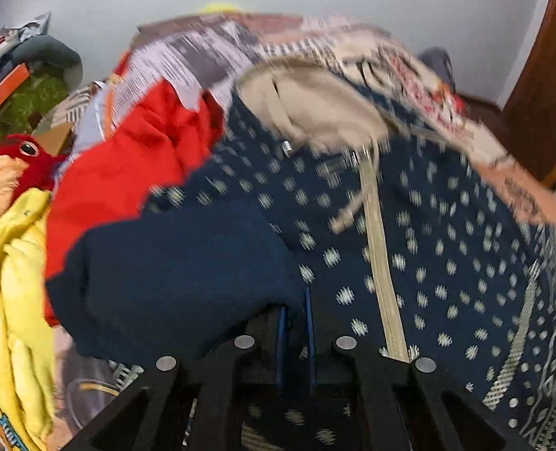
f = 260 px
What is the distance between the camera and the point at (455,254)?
Maybe 182mm.
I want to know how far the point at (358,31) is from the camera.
440mm.
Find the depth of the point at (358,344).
Somewhere near 72mm.
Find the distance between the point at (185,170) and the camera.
Its depth is about 237mm.
